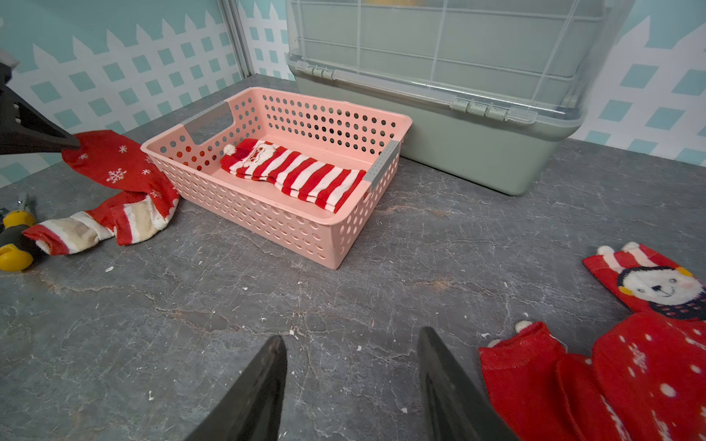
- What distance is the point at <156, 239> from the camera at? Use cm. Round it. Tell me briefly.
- The depth of the point at <156, 239> is 32 centimetres.
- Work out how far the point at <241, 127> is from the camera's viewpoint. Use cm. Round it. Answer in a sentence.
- The z-distance from the camera to the point at <241, 127> is 43 centimetres.
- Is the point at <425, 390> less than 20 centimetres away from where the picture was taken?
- Yes.
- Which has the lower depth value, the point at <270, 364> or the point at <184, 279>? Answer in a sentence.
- Checking the point at <270, 364> against the point at <184, 279>, the one with less depth is the point at <270, 364>.
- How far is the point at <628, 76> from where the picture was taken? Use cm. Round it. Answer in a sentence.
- The distance from the camera to the point at <628, 76> comes out to 39 centimetres.
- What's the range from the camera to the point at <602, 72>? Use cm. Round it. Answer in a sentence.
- Judging by eye, the point at <602, 72> is 40 centimetres from the camera.
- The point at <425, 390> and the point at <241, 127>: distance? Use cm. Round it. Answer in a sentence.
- A string stretched from the point at <425, 390> to the point at <241, 127> would measure 45 centimetres.
